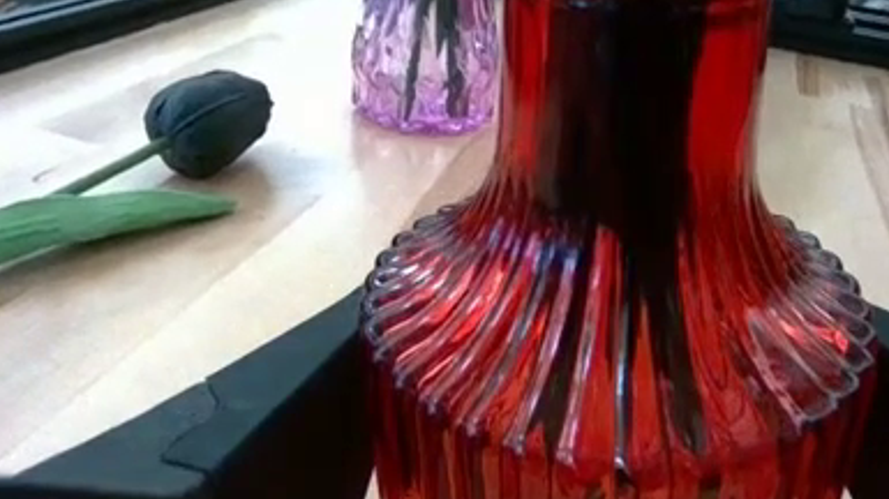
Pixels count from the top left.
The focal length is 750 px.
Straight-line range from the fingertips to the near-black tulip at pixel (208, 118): twenty centimetres.
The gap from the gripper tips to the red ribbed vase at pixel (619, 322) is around four centimetres.
